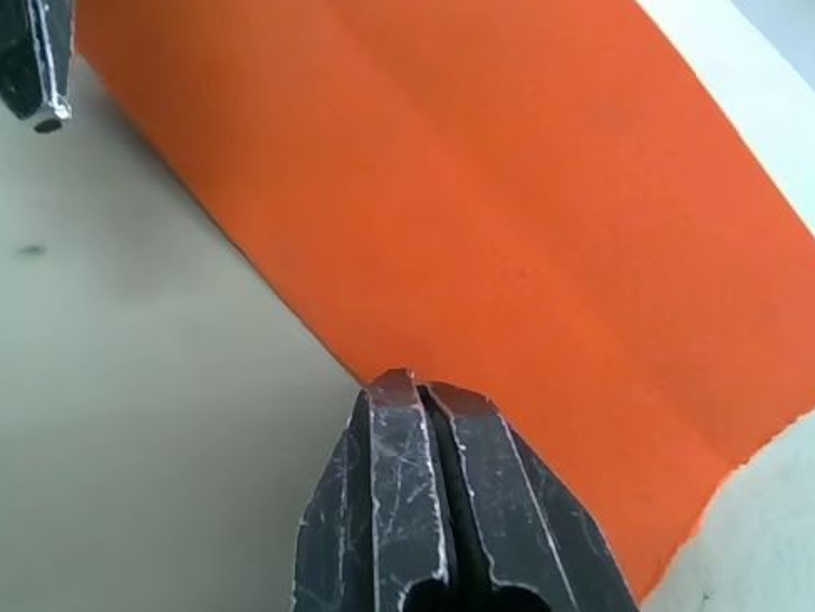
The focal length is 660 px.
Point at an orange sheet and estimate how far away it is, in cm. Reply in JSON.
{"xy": [477, 171], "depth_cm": 12.8}
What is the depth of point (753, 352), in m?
0.129
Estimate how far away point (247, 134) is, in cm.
11.8
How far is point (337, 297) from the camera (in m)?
0.118
